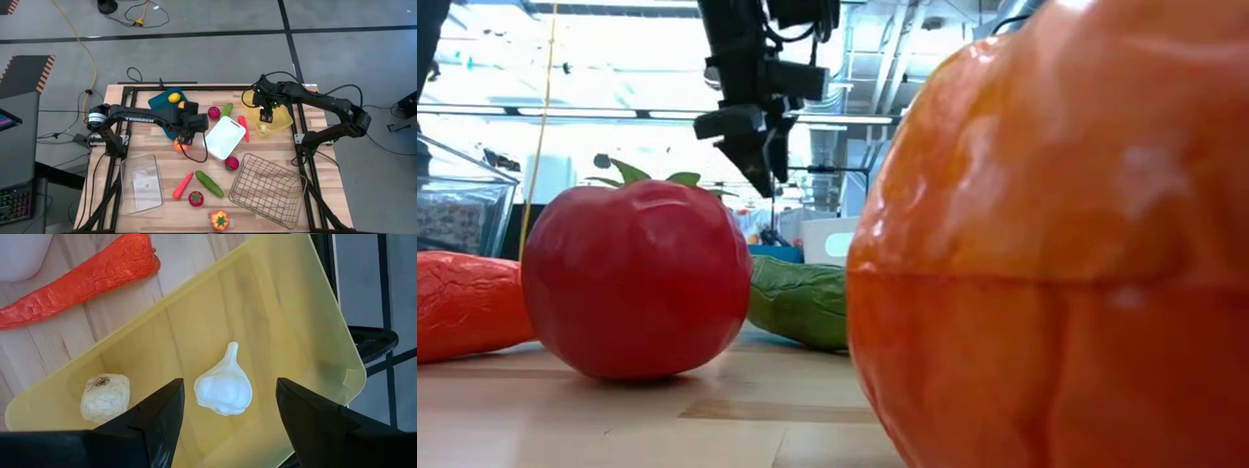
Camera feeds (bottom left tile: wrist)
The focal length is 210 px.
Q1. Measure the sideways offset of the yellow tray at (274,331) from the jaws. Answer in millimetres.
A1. right 66 millimetres

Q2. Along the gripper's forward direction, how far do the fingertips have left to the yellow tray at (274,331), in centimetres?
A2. 14.8 centimetres

